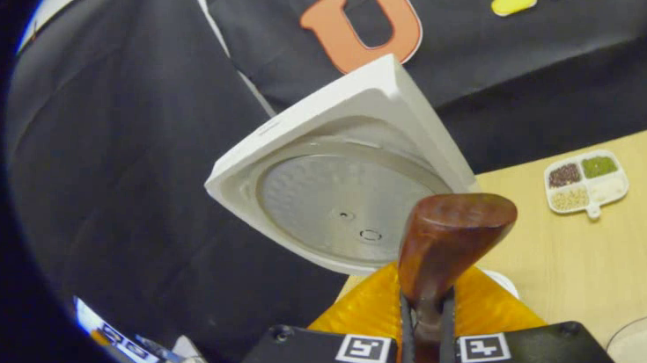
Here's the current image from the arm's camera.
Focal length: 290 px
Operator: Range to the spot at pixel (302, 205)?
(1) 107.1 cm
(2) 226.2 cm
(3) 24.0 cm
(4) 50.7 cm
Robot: (3)
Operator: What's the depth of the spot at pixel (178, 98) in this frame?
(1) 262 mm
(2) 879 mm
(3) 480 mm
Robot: (2)
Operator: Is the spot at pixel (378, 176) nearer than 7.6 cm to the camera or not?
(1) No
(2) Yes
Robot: (1)
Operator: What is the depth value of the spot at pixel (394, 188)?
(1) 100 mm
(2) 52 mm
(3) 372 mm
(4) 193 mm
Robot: (4)
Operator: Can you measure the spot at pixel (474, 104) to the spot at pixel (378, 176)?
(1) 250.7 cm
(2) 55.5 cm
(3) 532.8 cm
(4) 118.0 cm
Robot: (2)
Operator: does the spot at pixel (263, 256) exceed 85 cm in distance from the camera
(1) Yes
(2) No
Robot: (1)
